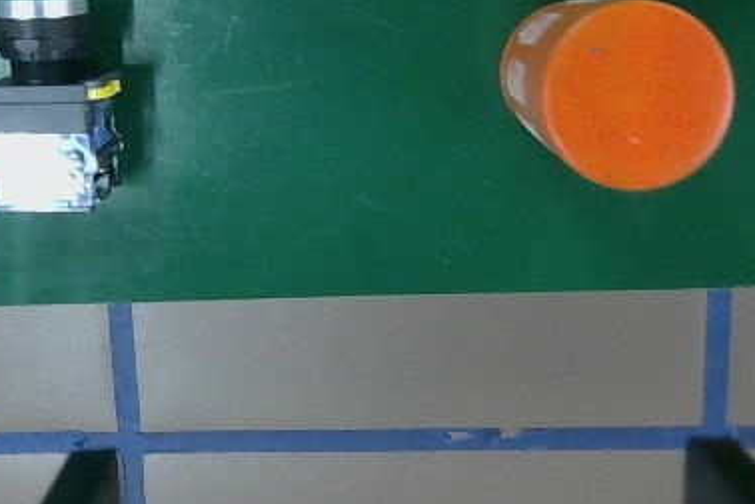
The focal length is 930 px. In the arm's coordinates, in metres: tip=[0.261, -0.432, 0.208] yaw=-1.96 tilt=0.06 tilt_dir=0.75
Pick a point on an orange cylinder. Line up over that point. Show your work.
Orange cylinder: at (620, 93)
Spot straight below the gripper: (390, 264)
Offset right in the image ≈ 0.053 m
Offset up in the image ≈ 0.060 m
Image right, in the arm's axes = (cos(yaw), sin(yaw)) = (cos(-1.96), sin(-1.96)) = (-0.379, -0.925)
Image up, in the arm's axes = (-sin(yaw), cos(yaw)) = (0.925, -0.379)
Move = offset right · image right + offset up · image up = 0.053 · (-0.379, -0.925) + 0.060 · (0.925, -0.379) = (0.035, -0.072) m
New position = tip + move = (0.261, -0.432) + (0.035, -0.072) = (0.296, -0.504) m
Distance to move = √(0.035² + (-0.072)²) = 0.080 m
Lined up before the move (within 0.02 m)? 0.080 ≥ 0.02, so no
